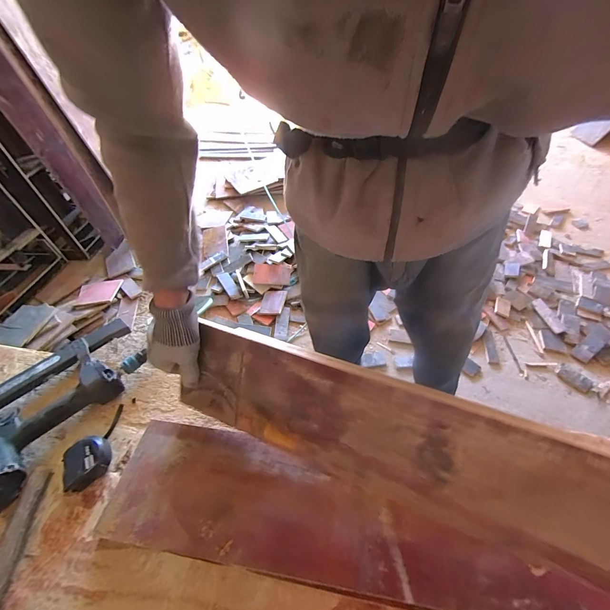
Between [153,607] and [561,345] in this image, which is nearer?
[153,607]

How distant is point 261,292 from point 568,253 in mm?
1658

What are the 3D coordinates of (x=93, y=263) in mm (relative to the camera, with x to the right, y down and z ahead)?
(-1377, -267, 1920)

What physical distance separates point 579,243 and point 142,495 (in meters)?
2.254

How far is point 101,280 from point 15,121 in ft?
2.780

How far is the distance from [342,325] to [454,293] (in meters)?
0.228

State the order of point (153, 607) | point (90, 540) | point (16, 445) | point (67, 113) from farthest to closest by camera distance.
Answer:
1. point (67, 113)
2. point (16, 445)
3. point (90, 540)
4. point (153, 607)

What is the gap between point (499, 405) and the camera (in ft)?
3.648

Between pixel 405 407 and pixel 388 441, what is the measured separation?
0.052m

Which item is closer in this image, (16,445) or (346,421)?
(346,421)

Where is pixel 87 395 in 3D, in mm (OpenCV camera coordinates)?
(-373, 155, 508)

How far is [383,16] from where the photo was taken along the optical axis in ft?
0.465

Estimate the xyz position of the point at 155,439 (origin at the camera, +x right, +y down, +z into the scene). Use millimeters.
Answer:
(-232, 209, 460)

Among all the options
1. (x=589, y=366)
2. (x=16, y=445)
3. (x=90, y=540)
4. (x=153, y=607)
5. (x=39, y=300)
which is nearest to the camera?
(x=153, y=607)

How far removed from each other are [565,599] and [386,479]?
209mm

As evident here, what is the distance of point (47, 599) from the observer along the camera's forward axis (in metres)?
0.363

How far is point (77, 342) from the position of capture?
23.73 inches

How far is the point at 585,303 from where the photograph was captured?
1371 millimetres

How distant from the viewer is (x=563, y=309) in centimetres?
134.4

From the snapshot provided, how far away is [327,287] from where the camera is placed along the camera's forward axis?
0.551 metres

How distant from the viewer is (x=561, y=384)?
115.1 centimetres

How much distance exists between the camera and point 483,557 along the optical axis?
1.128ft

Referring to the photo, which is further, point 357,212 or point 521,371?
point 521,371
